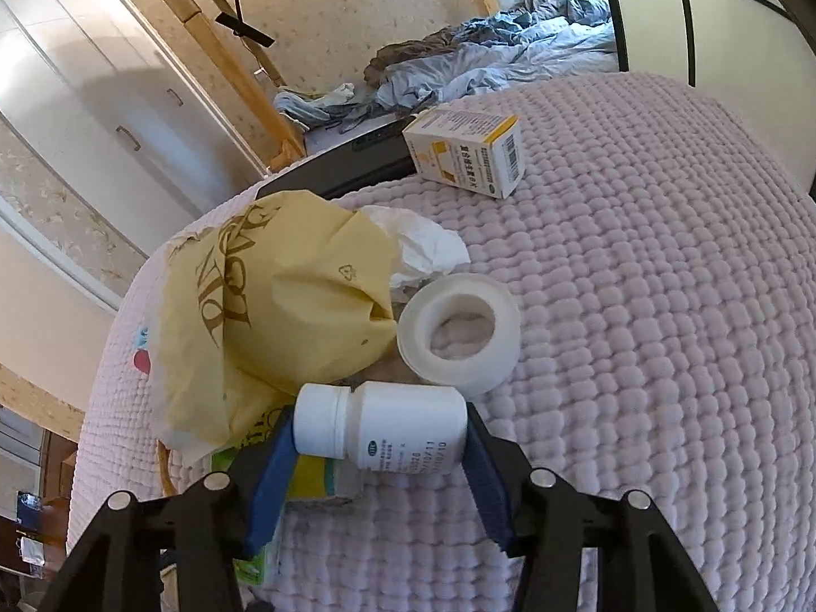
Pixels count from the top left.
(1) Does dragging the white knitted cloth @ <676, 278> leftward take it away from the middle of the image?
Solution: No
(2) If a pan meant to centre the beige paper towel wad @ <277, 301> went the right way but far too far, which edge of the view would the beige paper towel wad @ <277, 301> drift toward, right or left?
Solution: Right
